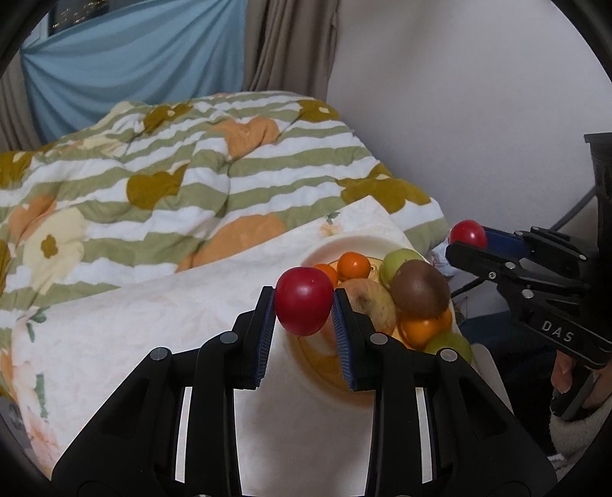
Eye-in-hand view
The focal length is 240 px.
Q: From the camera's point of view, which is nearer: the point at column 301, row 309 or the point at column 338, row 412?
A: The point at column 301, row 309.
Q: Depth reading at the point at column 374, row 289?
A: 193 mm.
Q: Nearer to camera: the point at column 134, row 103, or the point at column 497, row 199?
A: The point at column 497, row 199.
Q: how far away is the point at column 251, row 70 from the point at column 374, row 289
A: 1269 mm.
